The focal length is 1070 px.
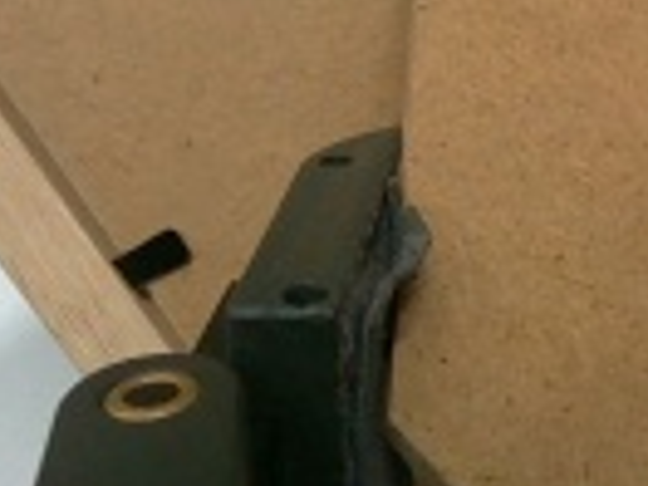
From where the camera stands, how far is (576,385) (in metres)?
0.078

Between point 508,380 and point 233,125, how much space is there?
0.049m

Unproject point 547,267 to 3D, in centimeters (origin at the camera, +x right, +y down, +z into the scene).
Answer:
(1.8, 0.2, 8.3)

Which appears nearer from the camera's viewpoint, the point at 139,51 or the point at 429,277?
the point at 429,277

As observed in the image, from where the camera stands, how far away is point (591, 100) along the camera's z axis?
0.313 feet

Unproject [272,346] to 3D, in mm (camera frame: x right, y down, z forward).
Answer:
(-3, 6, 67)

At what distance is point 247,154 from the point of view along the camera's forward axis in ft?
0.375

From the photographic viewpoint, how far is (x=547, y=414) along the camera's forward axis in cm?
7.6

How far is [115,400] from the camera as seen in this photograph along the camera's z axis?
0.216ft

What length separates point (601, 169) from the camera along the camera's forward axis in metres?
0.091

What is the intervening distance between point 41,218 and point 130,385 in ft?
0.153

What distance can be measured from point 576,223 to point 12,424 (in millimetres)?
148

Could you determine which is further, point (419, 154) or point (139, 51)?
point (139, 51)

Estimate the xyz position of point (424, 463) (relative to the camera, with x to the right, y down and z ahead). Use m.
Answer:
(0.007, 0.015, 0.073)

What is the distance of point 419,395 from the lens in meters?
0.075

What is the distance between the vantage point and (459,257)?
8.3 centimetres

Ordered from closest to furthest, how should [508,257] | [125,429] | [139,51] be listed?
[125,429]
[508,257]
[139,51]

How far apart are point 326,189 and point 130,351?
0.121 ft

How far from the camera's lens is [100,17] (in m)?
0.111

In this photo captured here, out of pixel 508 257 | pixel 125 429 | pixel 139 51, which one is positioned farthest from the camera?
pixel 139 51

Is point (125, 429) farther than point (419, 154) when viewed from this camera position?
No

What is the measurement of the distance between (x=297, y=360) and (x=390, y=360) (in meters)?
0.011
